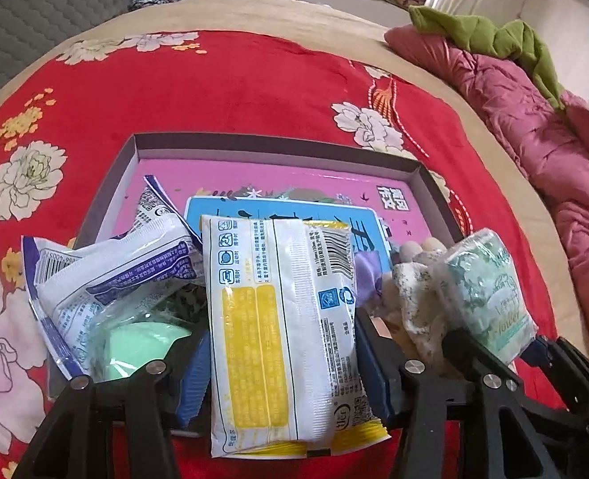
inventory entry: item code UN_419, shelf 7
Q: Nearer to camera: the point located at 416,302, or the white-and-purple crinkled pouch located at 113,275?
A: The white-and-purple crinkled pouch.
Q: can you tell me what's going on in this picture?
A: black gripper fingers are around a white and yellow packet over an open box of assorted items, which sits on a red floral cloth.
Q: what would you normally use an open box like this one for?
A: it's normally used for storing or carrying things.
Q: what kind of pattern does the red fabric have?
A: it has a floral pattern with pale flowers.
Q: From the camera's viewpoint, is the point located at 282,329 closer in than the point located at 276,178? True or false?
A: True.
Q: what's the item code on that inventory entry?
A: the item code is UN_419.
